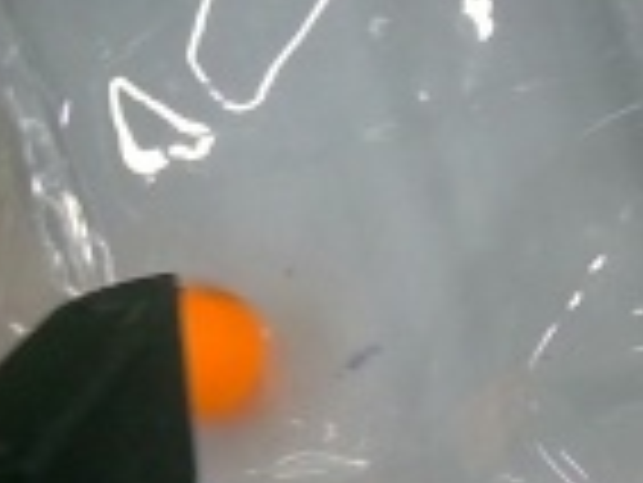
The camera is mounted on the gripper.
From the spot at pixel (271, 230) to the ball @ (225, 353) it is 5.7 cm.
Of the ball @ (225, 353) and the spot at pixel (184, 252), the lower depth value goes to the ball @ (225, 353).
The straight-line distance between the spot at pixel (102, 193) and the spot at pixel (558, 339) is 15.7 cm.
